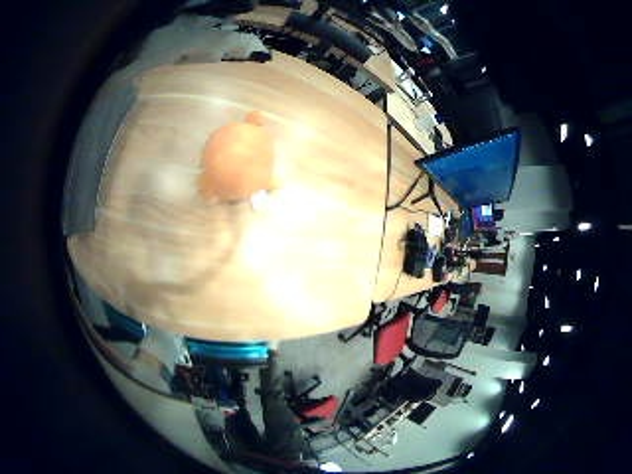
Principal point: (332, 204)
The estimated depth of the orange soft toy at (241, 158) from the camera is 0.151 metres.
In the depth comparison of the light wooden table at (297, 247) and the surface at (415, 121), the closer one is the light wooden table at (297, 247).
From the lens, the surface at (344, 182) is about 0.367 metres away.
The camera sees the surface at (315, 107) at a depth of 0.329 metres.
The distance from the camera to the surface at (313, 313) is 0.305 metres.
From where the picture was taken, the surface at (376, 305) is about 1.317 metres away.
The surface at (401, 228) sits 0.569 metres from the camera.
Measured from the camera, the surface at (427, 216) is 0.717 metres away.
